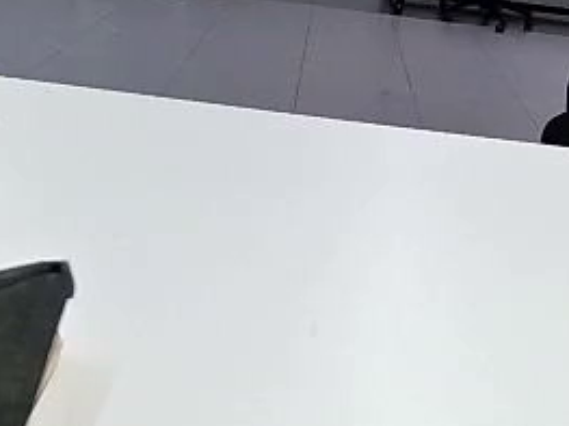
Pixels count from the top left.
- pixel (169, 221) camera distance: 0.286 m
- measured distance pixel (290, 370) to pixel (169, 221): 0.101 m
- pixel (5, 87) depth value: 0.389 m
- pixel (5, 87) to pixel (228, 347) dist: 0.243 m
- pixel (178, 351) camera depth: 0.218 m
- Euclidean pixel (178, 351)–pixel (446, 347): 0.089 m
